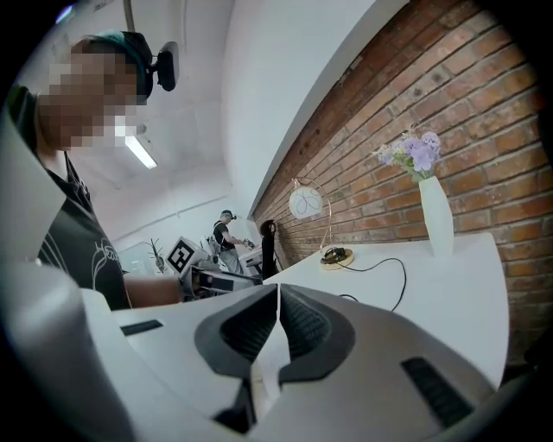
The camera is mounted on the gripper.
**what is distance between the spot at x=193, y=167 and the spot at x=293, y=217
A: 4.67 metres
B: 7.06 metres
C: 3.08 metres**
C

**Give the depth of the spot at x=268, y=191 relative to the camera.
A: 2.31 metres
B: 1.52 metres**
B

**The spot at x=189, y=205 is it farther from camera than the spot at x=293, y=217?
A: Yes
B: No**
A

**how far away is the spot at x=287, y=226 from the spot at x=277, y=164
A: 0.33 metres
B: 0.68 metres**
B

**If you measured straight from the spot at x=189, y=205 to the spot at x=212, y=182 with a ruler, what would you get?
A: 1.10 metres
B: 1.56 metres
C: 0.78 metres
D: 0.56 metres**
C

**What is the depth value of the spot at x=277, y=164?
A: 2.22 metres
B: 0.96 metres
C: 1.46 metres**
B

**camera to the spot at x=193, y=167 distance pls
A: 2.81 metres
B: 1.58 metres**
A

